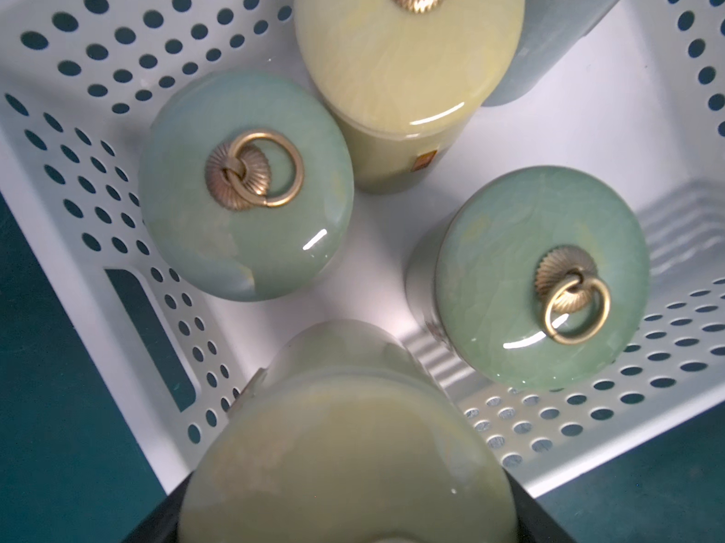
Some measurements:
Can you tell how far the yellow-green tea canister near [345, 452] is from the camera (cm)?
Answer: Close to 5.8 centimetres.
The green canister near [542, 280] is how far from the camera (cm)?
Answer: 10.5 centimetres.
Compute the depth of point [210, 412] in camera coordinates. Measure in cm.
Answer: Roughly 14.9 centimetres from the viewpoint.
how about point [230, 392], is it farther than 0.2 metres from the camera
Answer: No
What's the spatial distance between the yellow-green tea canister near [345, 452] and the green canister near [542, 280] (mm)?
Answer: I get 85 millimetres.
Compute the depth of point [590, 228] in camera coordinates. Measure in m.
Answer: Close to 0.109 metres.
